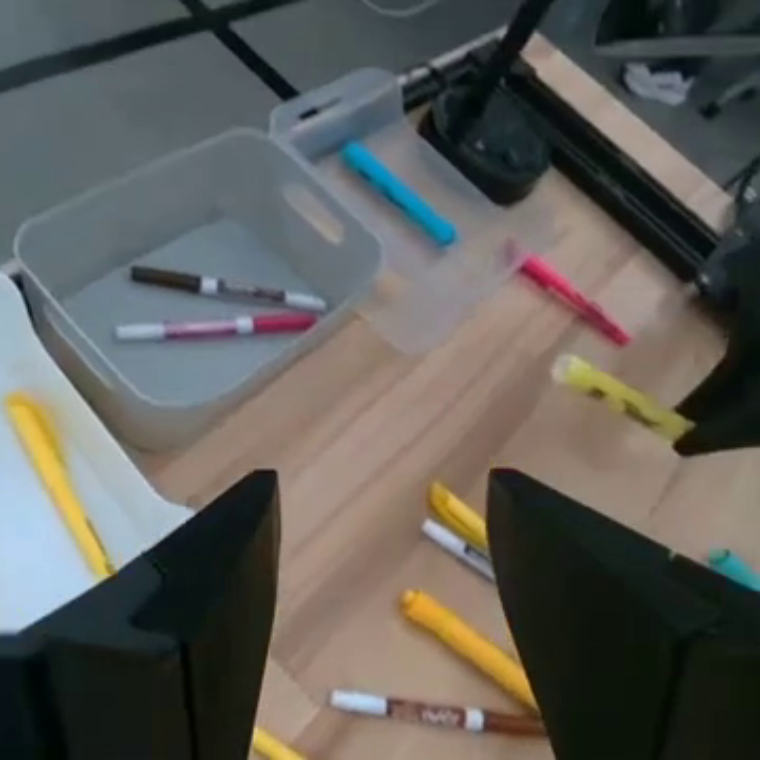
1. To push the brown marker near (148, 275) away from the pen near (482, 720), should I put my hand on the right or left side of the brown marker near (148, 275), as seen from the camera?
Right.
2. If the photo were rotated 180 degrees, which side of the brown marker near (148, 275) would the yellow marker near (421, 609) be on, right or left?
Left.
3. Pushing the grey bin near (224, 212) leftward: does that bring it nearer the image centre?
No.
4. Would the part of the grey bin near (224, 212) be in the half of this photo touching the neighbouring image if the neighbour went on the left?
Yes.
